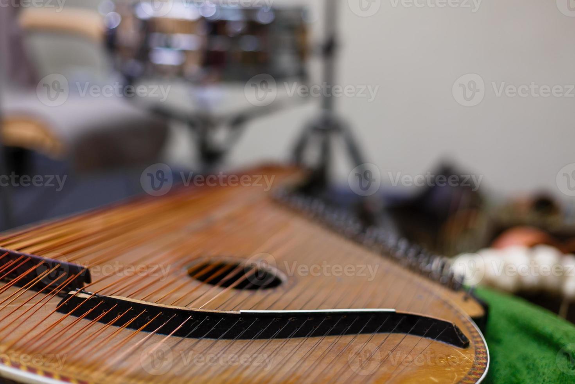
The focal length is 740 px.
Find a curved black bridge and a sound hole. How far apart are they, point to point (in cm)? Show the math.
Curved black bridge: at (255, 321), depth ≈ 64.7 cm
Sound hole: at (236, 274), depth ≈ 77.5 cm
Offset in the image plane ≈ 3.7 cm
Depth offset = 77.5 - 64.7 = 12.8 cm
Total distance = √(offset in the image plane² + depth offset²) = √(3.7² + 12.8²) = 13.3 cm
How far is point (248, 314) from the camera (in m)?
0.646
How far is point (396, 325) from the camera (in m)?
0.670
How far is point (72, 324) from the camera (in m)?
0.616
